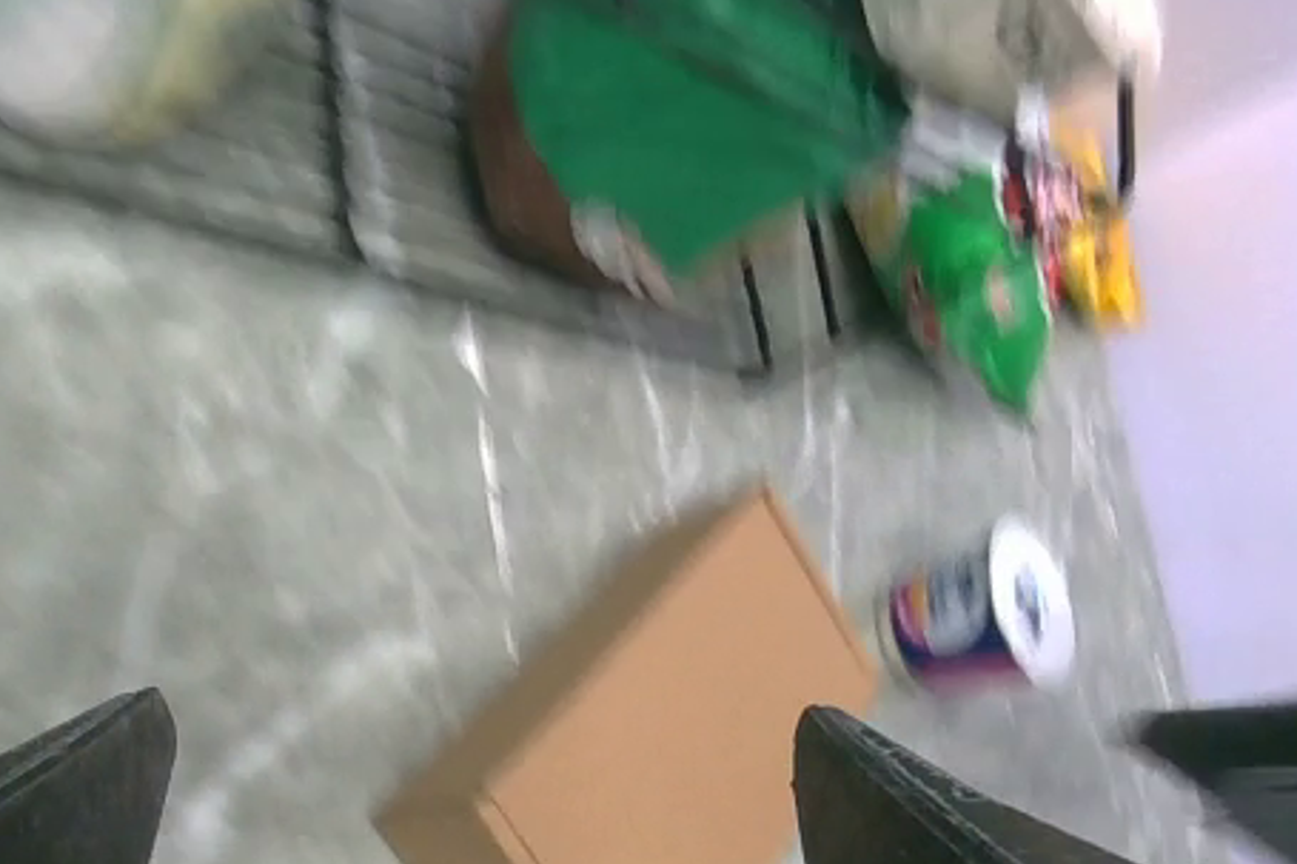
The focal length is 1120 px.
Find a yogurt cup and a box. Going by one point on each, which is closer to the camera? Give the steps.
Yogurt cup: pixel (970, 620), depth ≈ 48.0 cm
Box: pixel (591, 839), depth ≈ 31.0 cm
Compare the depths: 31.0 < 48.0
Closer: box
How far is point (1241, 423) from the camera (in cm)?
77.0
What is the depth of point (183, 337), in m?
0.325
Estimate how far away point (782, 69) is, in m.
0.337
